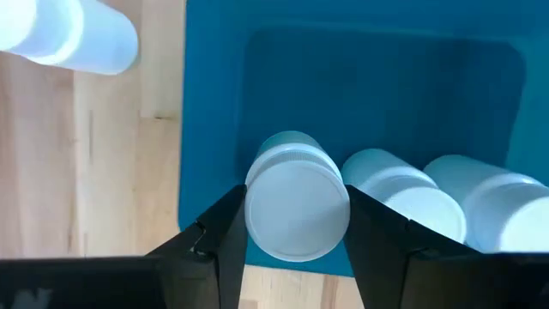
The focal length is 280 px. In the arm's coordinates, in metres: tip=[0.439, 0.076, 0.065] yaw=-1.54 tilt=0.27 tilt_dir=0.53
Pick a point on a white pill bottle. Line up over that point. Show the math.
White pill bottle: pixel (295, 206)
Spot straight below the gripper: (300, 201)
Gap right in the image ≈ -0.001 m
Gap up in the image ≈ 0.002 m
Image right, in the arm's axes = (cos(yaw), sin(yaw)) = (cos(-1.54), sin(-1.54)) = (0.031, -1.000)
Image up, in the arm's axes = (-sin(yaw), cos(yaw)) = (1.000, 0.031)
Move = gap right × image right + gap up × image up = -0.001 × (0.031, -1.000) + 0.002 × (1.000, 0.031) = (0.002, 0.001) m
Target = tip + move = (0.439, 0.076) + (0.002, 0.001) = (0.441, 0.077) m
Length of the move = √(0.002² + 0.001²) = 0.002 m
Lined up already (within 0.02 m)? 0.002 < 0.02, so yes
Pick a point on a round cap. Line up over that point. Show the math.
Round cap: pixel (256, 214)
Spot straight below the gripper: (300, 201)
Gap right in the image ≈ -0.014 m
Gap up in the image ≈ -0.001 m
Image right, in the arm's axes = (cos(yaw), sin(yaw)) = (cos(-1.54), sin(-1.54)) = (0.031, -1.000)
Image up, in the arm's axes = (-sin(yaw), cos(yaw)) = (1.000, 0.031)
Move = gap right × image right + gap up × image up = -0.014 × (0.031, -1.000) + (-0.001) × (1.000, 0.031) = (-0.001, 0.014) m
Target = tip + move = (0.439, 0.076) + (-0.001, 0.014) = (0.438, 0.090) m
Length of the move = √((-0.001)² + 0.014²) = 0.014 m
Lined up already (within 0.02 m)? 0.014 < 0.02, so yes
